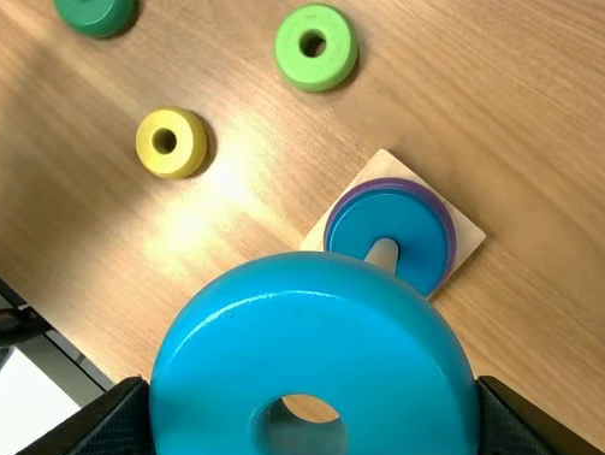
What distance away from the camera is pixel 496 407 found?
7.6cm

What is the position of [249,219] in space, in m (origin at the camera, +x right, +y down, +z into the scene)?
(-0.037, -0.005, 0.328)

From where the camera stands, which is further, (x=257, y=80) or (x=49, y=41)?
(x=49, y=41)

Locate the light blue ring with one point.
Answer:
(316, 352)

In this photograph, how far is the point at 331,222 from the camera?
0.871 ft

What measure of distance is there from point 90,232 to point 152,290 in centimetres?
6.6

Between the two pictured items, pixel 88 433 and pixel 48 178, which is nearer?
pixel 88 433

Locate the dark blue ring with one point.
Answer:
[411, 218]

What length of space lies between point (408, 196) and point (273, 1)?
0.548 feet

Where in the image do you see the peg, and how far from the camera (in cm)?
(381,255), 22.5 cm

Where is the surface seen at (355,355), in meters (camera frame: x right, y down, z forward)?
(0.009, 0.022, 0.081)

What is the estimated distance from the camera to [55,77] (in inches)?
13.86

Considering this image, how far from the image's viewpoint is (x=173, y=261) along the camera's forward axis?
13.54 inches

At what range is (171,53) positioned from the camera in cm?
33.1

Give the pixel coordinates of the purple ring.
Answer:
(450, 225)

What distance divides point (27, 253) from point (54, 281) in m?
0.032

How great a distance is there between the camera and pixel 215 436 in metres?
0.087

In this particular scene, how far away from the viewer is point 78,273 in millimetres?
362

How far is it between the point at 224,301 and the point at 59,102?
1.102 ft

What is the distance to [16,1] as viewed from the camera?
1.160 ft

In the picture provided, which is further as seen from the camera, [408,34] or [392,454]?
[408,34]
